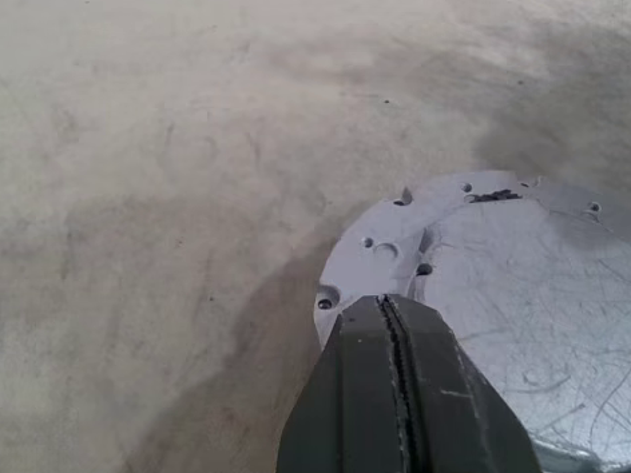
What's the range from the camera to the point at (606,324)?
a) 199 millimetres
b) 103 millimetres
b) 103 millimetres
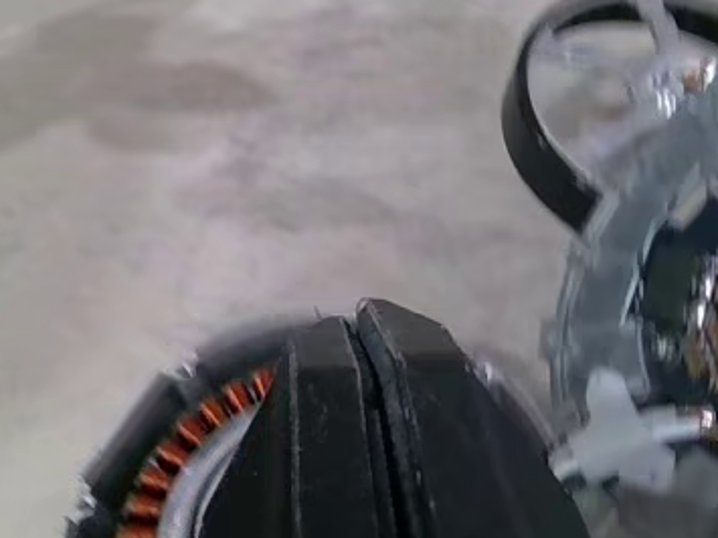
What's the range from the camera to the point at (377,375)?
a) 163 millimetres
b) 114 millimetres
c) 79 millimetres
c) 79 millimetres
